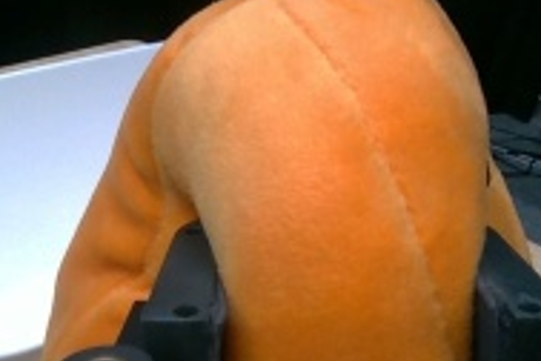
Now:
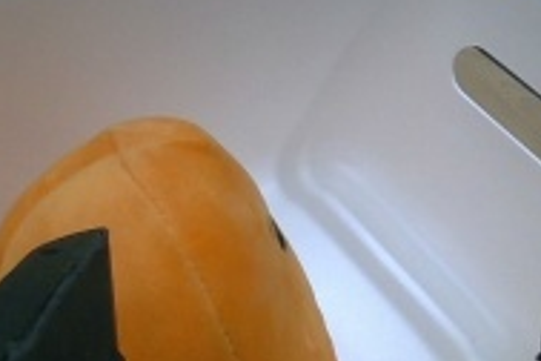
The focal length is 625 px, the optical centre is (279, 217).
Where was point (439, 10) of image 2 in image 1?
hidden
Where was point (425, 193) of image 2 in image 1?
hidden
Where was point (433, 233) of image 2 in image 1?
hidden
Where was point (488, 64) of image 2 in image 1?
hidden
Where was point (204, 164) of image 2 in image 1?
moved
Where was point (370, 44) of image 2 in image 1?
hidden
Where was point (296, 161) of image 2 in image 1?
hidden
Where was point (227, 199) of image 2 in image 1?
moved
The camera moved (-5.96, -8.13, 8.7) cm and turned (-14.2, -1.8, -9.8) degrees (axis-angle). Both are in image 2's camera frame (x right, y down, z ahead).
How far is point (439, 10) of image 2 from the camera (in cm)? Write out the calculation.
Match in image 1: hidden, so can't triangulate
Depth ≈ 28.6 cm
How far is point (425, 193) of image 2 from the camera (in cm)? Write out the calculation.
Match in image 1: hidden, so can't triangulate
Depth ≈ 32.5 cm
